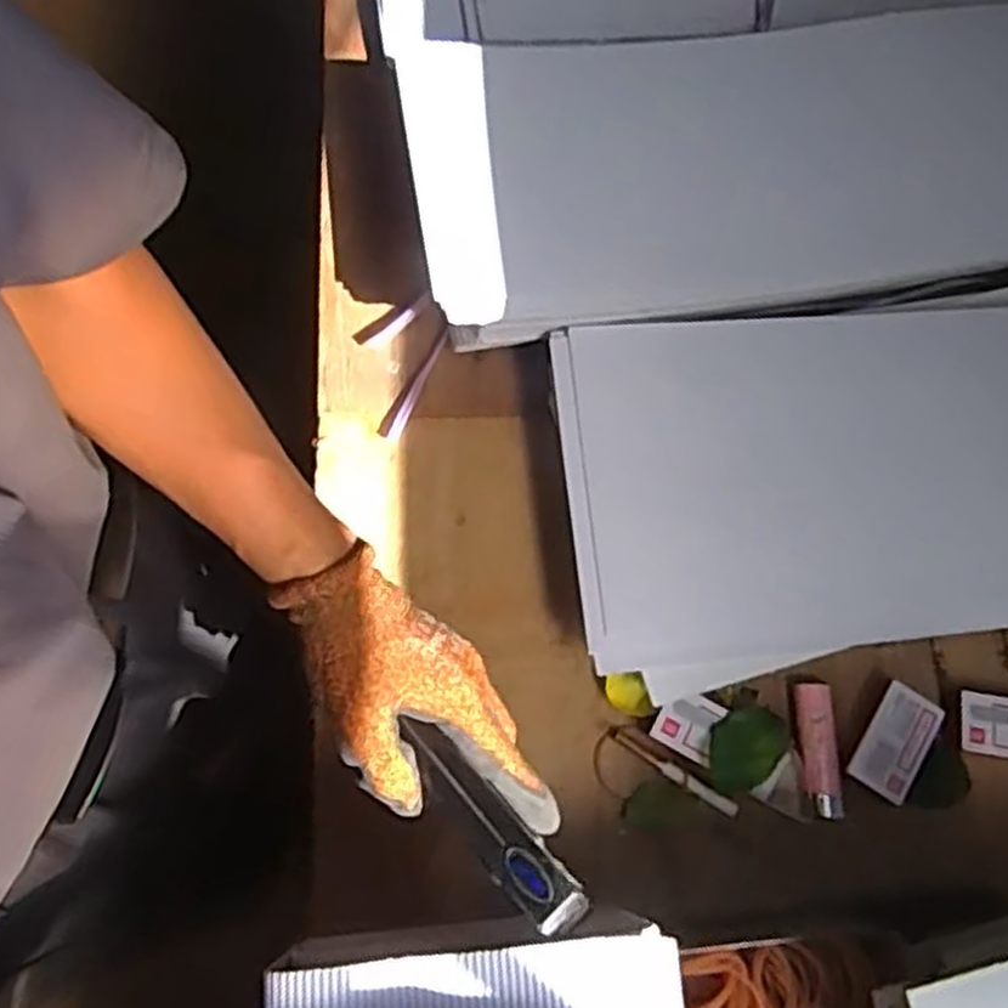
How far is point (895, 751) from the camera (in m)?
0.561
